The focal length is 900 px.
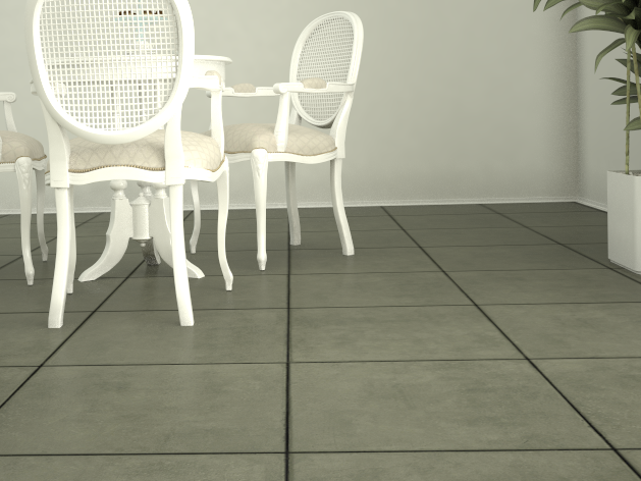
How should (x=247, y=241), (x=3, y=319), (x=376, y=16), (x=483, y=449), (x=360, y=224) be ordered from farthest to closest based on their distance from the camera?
(x=376, y=16), (x=360, y=224), (x=247, y=241), (x=3, y=319), (x=483, y=449)

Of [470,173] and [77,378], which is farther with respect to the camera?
[470,173]

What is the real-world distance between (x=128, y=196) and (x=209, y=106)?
78cm

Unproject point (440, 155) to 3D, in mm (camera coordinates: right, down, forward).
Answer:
(766, -545, 5791)

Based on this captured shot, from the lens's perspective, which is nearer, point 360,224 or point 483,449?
point 483,449

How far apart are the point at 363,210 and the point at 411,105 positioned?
2.51 feet

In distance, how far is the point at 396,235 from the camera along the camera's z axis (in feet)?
14.6

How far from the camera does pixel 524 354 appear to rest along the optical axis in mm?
2325

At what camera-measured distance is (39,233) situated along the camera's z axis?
379 centimetres

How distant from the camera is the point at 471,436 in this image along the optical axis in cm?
176

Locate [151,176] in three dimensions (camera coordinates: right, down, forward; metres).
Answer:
(-0.50, -0.18, 2.61)

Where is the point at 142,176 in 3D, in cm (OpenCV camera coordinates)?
(-52, -18, 261)

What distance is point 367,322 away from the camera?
105 inches

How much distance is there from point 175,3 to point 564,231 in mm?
2654

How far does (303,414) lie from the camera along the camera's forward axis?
189 centimetres

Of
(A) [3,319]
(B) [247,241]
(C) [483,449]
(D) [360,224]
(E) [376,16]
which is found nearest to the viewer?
(C) [483,449]

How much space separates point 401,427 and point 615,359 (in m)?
0.73

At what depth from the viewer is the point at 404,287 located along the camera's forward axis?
10.4 feet

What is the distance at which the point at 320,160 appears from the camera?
368 cm

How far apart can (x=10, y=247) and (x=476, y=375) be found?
283 centimetres

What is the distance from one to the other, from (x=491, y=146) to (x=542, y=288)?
9.18 ft

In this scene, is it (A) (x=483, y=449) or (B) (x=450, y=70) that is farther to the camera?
(B) (x=450, y=70)

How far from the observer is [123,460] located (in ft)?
5.40
